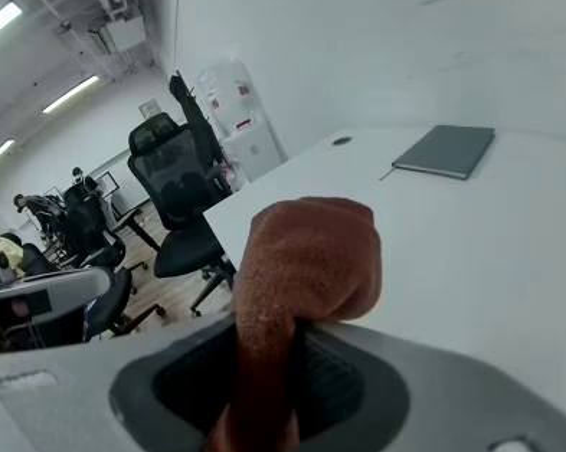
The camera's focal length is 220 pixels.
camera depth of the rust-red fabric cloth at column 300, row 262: 10.5 cm
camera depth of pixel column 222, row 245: 45.7 cm
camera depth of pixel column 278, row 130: 134.3 cm
